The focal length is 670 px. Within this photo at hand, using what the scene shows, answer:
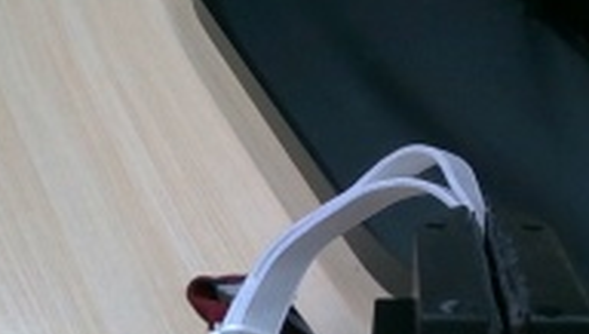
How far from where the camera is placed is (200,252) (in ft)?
0.843

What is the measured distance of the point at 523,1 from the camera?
32.1 centimetres

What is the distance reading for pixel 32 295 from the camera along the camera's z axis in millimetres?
253

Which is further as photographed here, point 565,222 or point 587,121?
point 587,121

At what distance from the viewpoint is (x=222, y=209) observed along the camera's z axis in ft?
0.879

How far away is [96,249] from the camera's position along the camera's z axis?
0.861ft

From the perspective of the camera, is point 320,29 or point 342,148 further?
point 320,29

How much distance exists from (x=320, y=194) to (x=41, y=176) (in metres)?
0.114

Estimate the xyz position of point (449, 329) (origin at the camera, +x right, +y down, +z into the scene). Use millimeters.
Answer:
(18, 19, 74)

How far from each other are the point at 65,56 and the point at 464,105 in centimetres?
18.3

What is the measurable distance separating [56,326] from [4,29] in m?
0.163

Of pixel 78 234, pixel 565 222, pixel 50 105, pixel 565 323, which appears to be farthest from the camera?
pixel 50 105

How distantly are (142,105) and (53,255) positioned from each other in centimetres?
7.7

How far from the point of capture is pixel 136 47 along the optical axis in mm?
329

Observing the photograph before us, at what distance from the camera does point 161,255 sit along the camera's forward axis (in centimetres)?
25.8

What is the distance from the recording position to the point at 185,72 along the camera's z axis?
1.037 feet

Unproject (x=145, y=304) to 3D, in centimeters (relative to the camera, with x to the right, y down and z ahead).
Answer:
(-5.2, 4.9, 24.6)

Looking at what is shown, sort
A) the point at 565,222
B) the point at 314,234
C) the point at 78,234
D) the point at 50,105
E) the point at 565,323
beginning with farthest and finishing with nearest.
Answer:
1. the point at 50,105
2. the point at 78,234
3. the point at 565,222
4. the point at 314,234
5. the point at 565,323

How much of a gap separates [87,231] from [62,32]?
0.117 meters

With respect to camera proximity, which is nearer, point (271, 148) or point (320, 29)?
point (271, 148)

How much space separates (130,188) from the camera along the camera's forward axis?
278 mm

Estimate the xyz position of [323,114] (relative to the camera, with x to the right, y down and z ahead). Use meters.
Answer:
(0.014, -0.022, 0.291)

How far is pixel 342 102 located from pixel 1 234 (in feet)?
0.467
